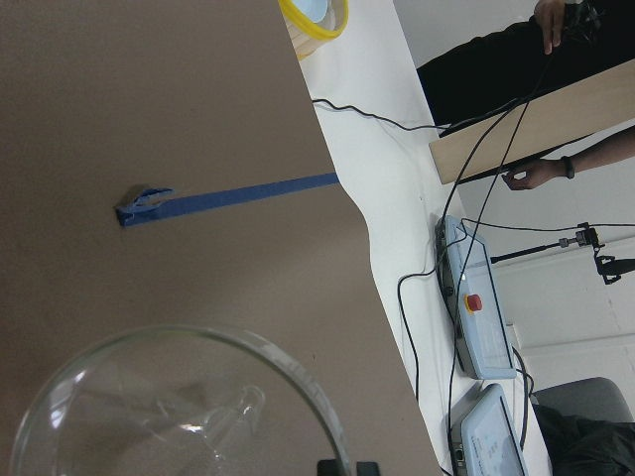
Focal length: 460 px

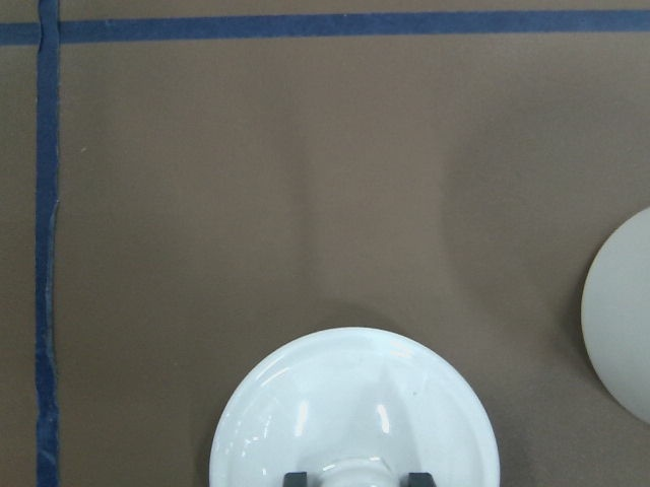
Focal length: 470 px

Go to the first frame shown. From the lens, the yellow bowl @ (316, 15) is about 22 inches away.
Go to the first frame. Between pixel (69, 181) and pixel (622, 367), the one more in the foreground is pixel (69, 181).
